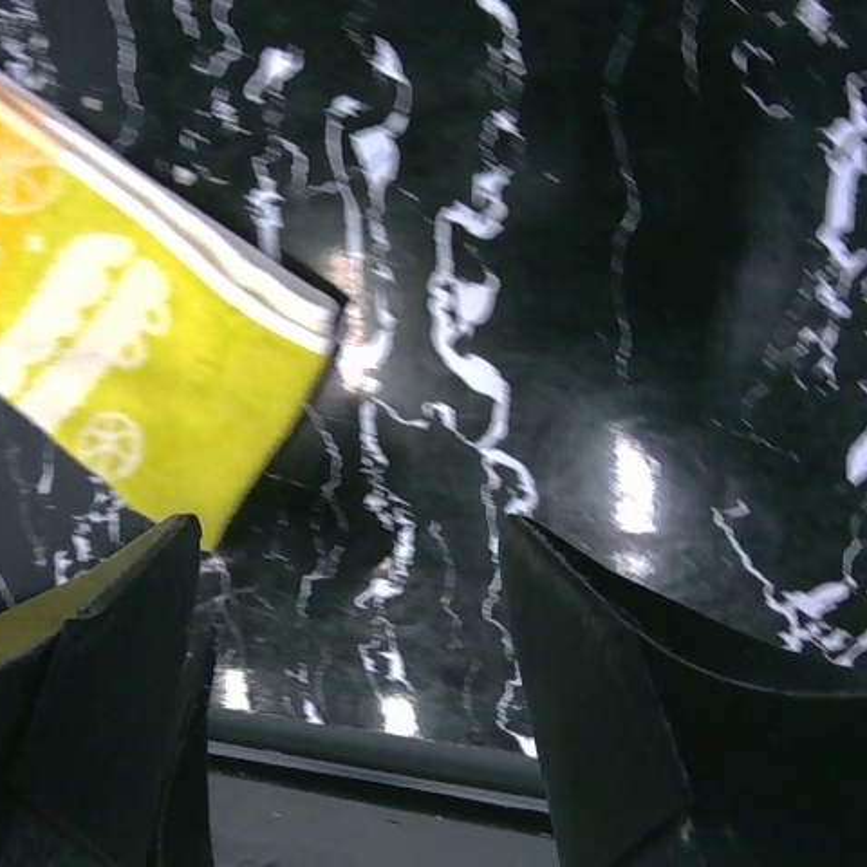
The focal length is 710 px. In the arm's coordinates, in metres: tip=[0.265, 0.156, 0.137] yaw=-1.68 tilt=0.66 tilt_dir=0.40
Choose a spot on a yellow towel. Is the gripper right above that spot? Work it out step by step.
Yellow towel: at (165, 353)
Spot straight below the gripper: (473, 393)
Error right in the image ≈ -0.124 m
Error up in the image ≈ 0.011 m
Image right, in the arm's axes = (cos(yaw), sin(yaw)) = (cos(-1.68), sin(-1.68)) = (-0.109, -0.994)
Image up, in the arm's axes = (-sin(yaw), cos(yaw)) = (0.994, -0.109)
Move = error right × image right + error up × image up = -0.124 × (-0.109, -0.994) + 0.011 × (0.994, -0.109) = (0.024, 0.122) m
Goal = tip + move = (0.265, 0.156) + (0.024, 0.122) = (0.289, 0.278) m
Length of the move = √(0.024² + 0.122²) = 0.124 m
Lined up (within 0.02 m)? 0.124 ≥ 0.02, so no
